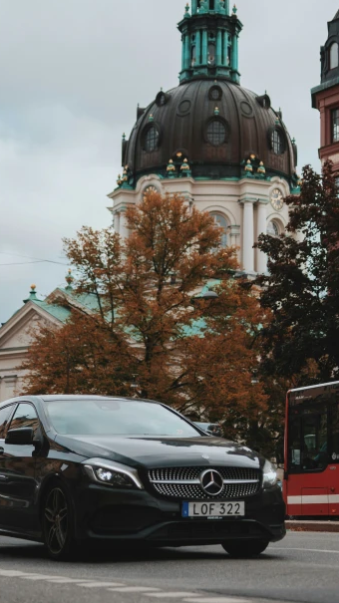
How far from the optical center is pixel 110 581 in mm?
8595

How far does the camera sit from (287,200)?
3875 centimetres

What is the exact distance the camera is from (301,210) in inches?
1523

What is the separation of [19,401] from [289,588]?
16.6 feet

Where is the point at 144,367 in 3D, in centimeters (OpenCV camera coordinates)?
(-88, 228, 4453)

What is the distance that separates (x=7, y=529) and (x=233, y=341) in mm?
33973

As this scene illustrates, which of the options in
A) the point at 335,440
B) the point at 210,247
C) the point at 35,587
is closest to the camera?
the point at 35,587

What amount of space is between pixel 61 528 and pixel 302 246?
28142 mm

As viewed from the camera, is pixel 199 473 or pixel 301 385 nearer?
pixel 199 473

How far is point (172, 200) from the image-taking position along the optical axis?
161 ft

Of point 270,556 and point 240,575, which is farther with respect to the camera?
point 270,556

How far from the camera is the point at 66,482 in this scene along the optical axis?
10.5 metres

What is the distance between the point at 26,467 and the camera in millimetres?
11320

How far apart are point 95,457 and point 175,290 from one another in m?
36.3

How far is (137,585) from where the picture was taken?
824 cm

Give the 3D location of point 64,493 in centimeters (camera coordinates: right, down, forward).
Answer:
(-86, 158, 1052)

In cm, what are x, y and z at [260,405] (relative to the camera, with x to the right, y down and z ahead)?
(318, 362, 4482)

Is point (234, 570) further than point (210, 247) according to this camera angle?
No

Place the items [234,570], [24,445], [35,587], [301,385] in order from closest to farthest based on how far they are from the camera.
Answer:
[35,587], [234,570], [24,445], [301,385]

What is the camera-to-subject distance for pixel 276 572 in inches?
368

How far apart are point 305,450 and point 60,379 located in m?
17.5

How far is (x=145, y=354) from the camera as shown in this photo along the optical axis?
45.8m

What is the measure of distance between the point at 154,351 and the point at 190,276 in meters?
3.70
